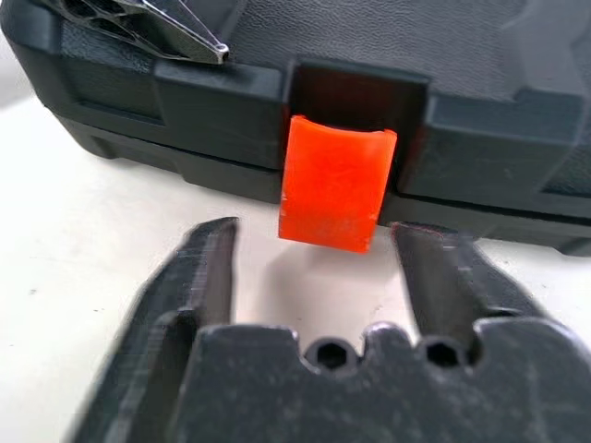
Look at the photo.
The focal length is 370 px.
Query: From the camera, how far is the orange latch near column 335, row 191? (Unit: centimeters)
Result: 10.0 cm
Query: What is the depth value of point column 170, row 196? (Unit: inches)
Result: 5.6 in
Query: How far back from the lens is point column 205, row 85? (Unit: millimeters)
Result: 97 mm
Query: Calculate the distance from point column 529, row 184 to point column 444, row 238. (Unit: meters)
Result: 0.039 m
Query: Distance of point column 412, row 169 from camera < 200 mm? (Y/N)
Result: Y
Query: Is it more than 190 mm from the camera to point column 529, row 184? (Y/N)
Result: N
